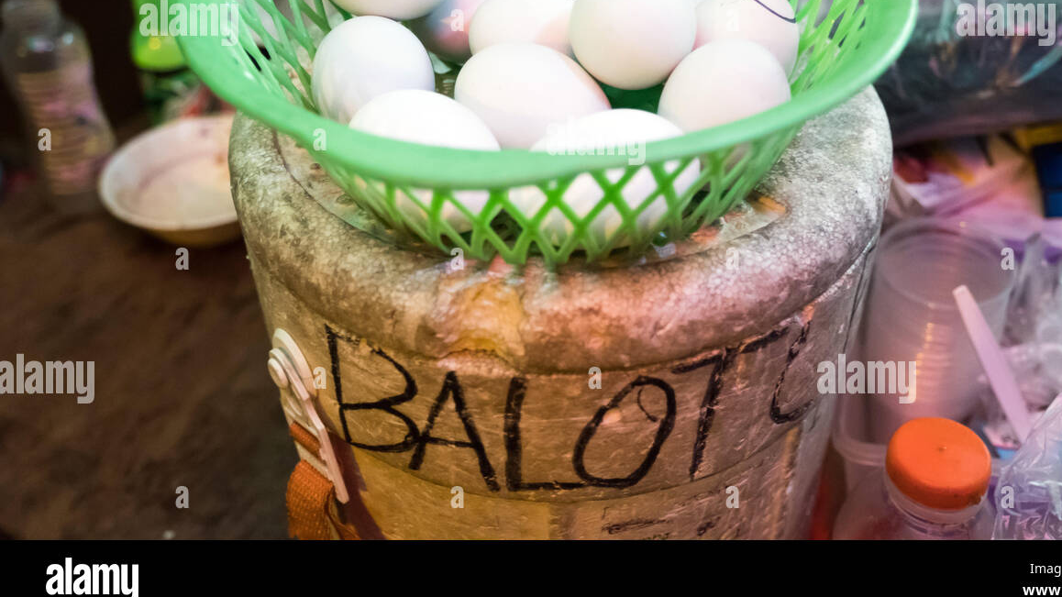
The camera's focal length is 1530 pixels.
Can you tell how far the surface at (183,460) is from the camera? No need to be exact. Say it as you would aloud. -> Seventy-four centimetres
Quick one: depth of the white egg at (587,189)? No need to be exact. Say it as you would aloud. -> Fifty-two centimetres
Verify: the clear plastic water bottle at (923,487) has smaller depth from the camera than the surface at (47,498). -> Yes
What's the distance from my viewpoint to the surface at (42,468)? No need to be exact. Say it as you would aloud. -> Seventy-three centimetres
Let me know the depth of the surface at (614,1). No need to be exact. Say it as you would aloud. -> Fifty-seven centimetres
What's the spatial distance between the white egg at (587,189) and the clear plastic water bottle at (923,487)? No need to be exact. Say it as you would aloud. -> Eighteen centimetres
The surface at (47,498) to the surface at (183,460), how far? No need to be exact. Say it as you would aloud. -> Six centimetres
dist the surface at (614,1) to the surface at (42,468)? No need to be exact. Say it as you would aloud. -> Thirty-seven centimetres
